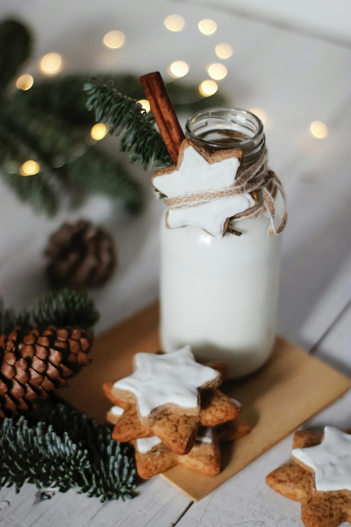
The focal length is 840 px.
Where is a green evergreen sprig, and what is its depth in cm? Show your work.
Location: (128, 124)
Opposite edges: (89, 84), (167, 166)
Size in pixels = sqrt((167 - 89)^2 + (166 - 84)^2) = 113 px
True size: about 6.1 cm
Depth = focal length * true size / size in pixels = 840 * 6.1 / 113 = 45.3 cm
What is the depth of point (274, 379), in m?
0.53
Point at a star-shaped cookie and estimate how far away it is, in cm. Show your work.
Location: (196, 457)
Opposite edges: (136, 453), (248, 433)
Size in pixels = sqrt((248 - 136)^2 + (453 - 433)^2) = 114 px
True size: about 6.3 cm
Depth = focal length * true size / size in pixels = 840 * 6.3 / 114 = 46.4 cm
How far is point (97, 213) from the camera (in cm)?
66.7
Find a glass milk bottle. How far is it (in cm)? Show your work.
Location: (223, 268)
Opposite edges: (225, 108), (229, 376)
Size in pixels = sqrt((229 - 225)^2 + (376 - 108)^2) = 268 px
True size: about 15.6 cm
Depth = focal length * true size / size in pixels = 840 * 15.6 / 268 = 48.9 cm
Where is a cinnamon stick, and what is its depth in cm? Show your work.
Location: (164, 113)
Opposite edges: (149, 73), (176, 163)
Size in pixels = sqrt((176 - 149)^2 + (163 - 73)^2) = 94 px
True size: about 5.1 cm
Depth = focal length * true size / size in pixels = 840 * 5.1 / 94 = 45.6 cm
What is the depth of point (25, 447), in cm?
45.6
